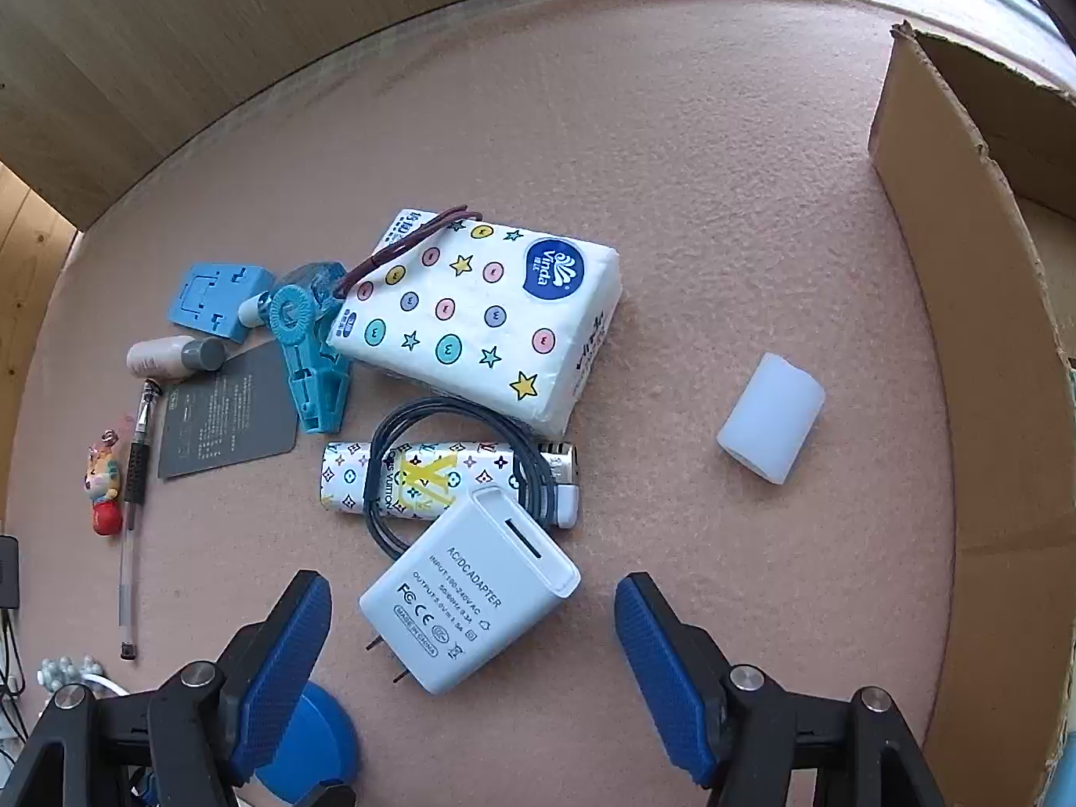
Which of the white adapter near (483, 574) or the round blue disc near (318, 747) would come nearer the other if slid rightward in the camera's view?
Answer: The round blue disc
Does dragging the round blue disc near (318, 747) rightward take it away from the middle of the image?
Answer: No
